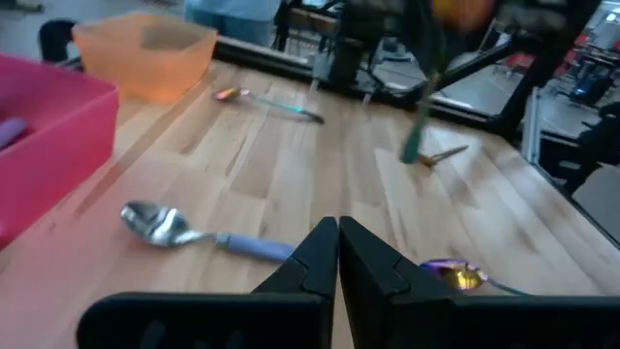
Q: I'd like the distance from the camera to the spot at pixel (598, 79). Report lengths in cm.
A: ~441.6 centimetres
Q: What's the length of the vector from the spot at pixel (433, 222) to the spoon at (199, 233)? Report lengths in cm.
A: ~24.5 centimetres
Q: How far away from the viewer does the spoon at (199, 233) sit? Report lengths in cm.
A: ~25.1 centimetres
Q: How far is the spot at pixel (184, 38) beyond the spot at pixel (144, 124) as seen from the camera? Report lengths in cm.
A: ~18.1 centimetres
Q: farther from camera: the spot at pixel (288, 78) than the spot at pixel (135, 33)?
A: Yep
